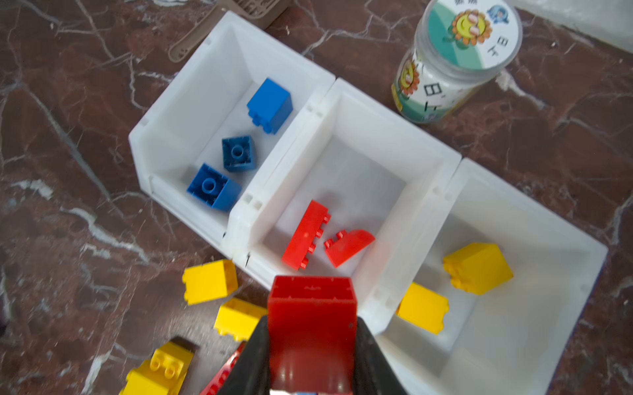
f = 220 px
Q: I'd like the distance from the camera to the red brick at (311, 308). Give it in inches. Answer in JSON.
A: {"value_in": 3.1}
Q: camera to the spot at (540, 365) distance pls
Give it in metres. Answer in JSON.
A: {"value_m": 0.156}
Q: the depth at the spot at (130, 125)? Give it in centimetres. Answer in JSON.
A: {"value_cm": 27.9}
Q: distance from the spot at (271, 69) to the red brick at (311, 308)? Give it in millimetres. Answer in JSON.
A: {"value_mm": 225}
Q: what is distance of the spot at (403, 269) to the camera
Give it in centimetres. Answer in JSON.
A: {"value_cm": 16.7}
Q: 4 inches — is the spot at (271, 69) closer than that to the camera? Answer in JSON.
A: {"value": false}
